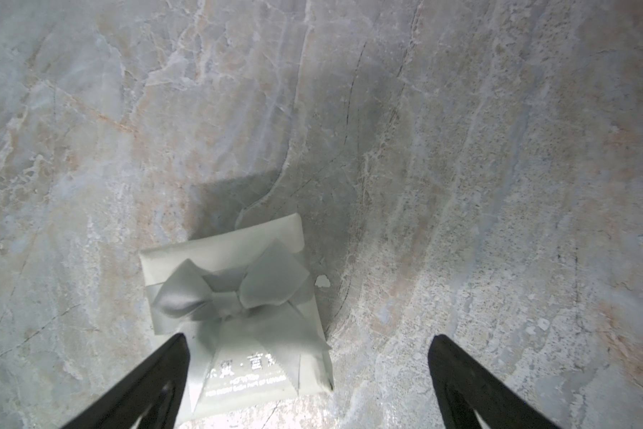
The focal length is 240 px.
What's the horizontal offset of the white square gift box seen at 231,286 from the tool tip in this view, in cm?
left 3.4 cm
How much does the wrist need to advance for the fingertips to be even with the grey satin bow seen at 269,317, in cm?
about 1.1 cm
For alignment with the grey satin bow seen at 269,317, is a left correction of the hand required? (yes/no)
yes
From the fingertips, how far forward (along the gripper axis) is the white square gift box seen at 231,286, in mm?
about 20 mm
